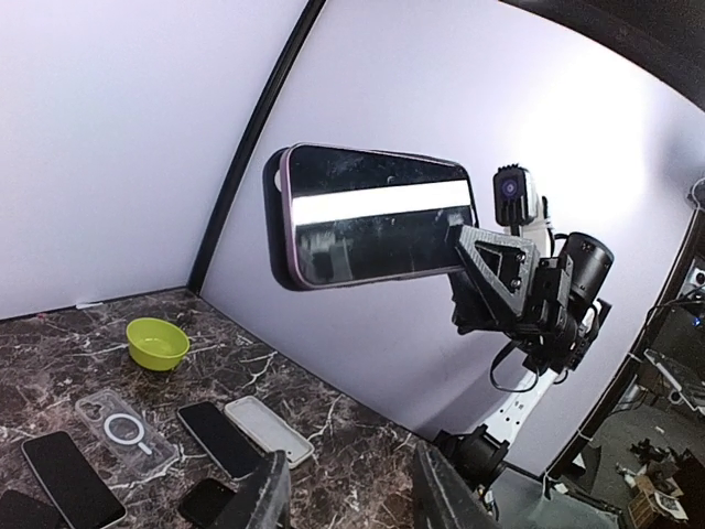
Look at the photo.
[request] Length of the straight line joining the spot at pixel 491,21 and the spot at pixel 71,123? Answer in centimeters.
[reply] The distance is about 84.8 centimeters.
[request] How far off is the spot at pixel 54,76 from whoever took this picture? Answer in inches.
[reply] Roughly 15.7 inches from the viewpoint.
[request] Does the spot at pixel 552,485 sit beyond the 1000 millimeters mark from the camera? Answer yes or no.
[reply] no
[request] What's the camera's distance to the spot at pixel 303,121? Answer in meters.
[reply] Maybe 0.849 meters.
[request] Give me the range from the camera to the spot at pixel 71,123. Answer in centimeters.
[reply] Approximately 46.7 centimeters.
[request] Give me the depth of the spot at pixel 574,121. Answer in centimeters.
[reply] I'd say 63.3 centimeters.
